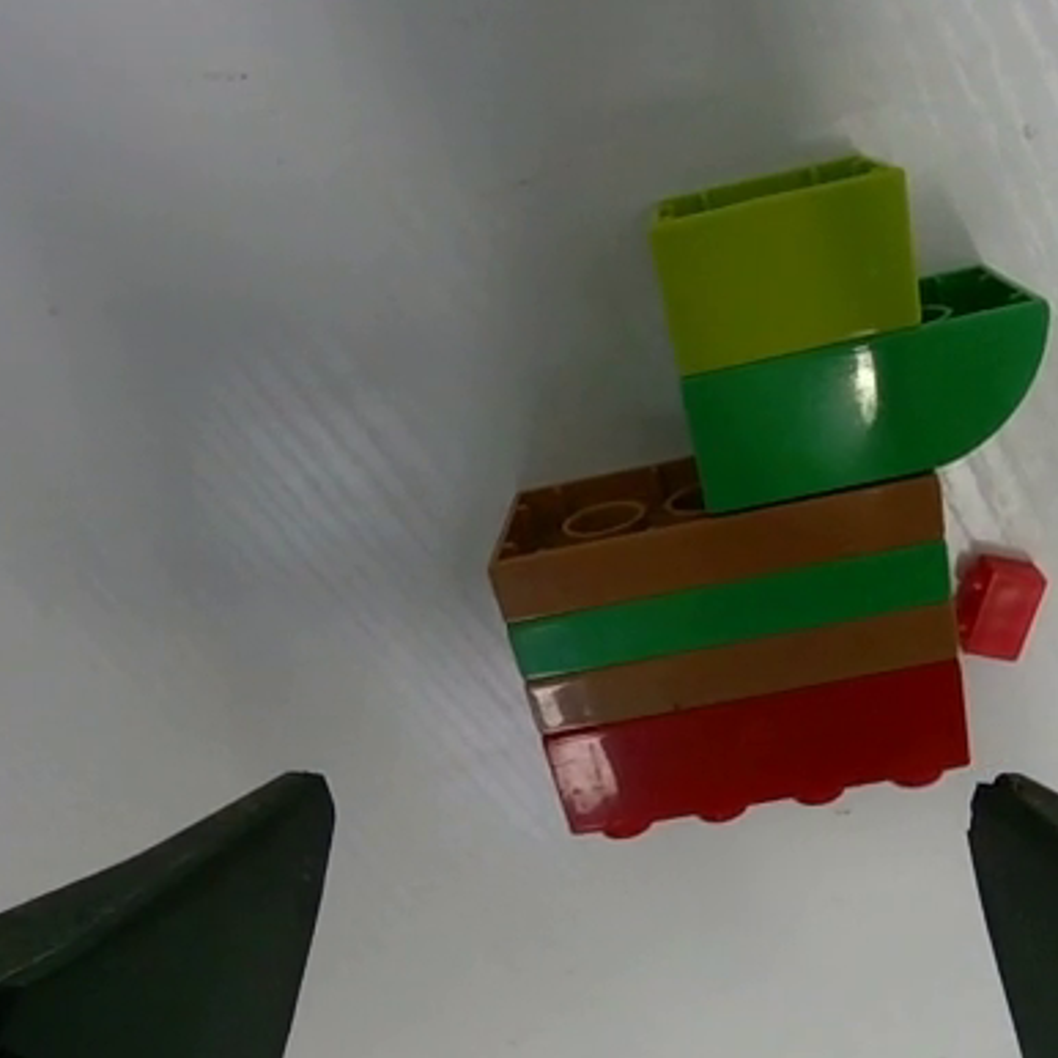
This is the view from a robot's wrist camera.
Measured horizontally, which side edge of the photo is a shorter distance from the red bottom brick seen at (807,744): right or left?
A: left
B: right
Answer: B
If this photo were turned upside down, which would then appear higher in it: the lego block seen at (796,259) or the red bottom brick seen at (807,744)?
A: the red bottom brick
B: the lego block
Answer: A
